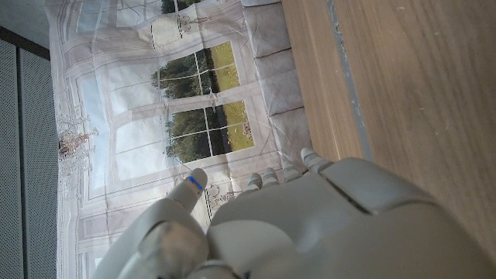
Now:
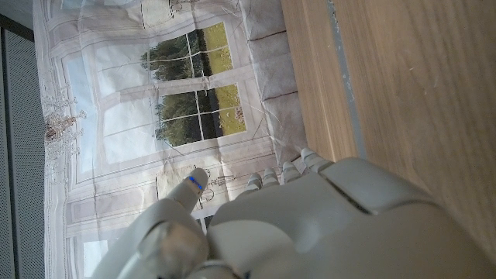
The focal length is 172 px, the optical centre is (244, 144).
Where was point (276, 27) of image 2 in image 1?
[281, 45]
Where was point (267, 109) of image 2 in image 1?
[274, 125]
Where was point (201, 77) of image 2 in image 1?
[210, 94]
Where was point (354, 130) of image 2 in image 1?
[365, 154]
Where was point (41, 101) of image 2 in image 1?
[56, 119]
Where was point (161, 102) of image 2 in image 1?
[171, 120]
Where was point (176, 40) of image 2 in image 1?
[184, 59]
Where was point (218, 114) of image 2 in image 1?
[226, 130]
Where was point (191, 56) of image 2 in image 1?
[200, 74]
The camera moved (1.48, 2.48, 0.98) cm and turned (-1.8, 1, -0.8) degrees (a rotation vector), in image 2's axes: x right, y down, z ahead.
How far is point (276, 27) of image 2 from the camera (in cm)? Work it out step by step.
In image 1: (281, 45)
Lens distortion: small, but non-square pixels can throw off triangulation
Estimated depth ~ 53.6 cm
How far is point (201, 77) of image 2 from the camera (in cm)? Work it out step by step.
In image 1: (210, 94)
Lens distortion: small, but non-square pixels can throw off triangulation
Estimated depth ~ 53.2 cm
